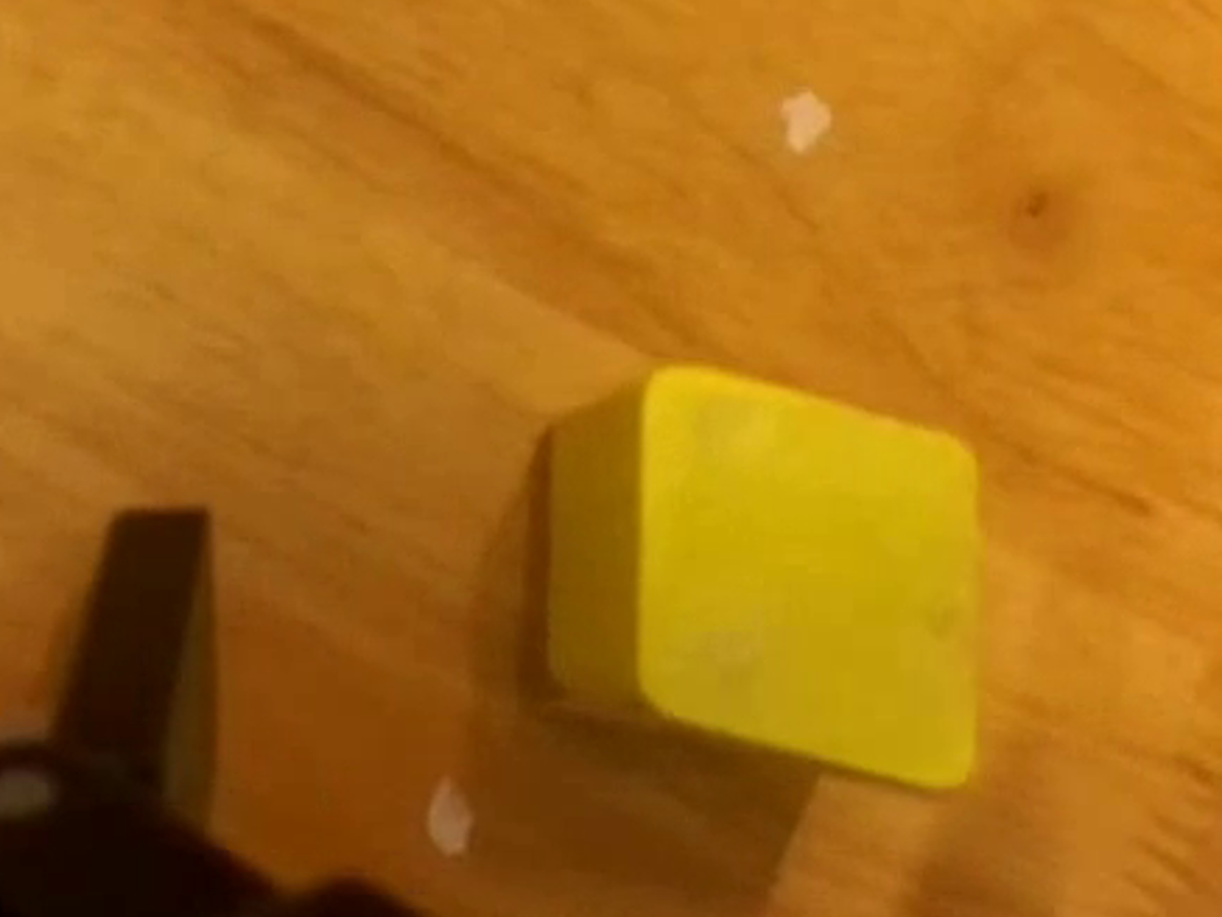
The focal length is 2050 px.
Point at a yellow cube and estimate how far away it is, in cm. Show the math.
Location: (759, 574)
Opposite edges: (550, 514), (977, 616)
Size in the image = sqrt((977 - 550)^2 + (616 - 514)^2) = 439 px
True size ≈ 4.0 cm
Distance = focal length * true size / size in the image = 2050 * 4.0 / 439 = 18.7 cm
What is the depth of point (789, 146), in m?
0.208
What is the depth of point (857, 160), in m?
0.209
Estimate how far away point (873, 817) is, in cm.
20.1
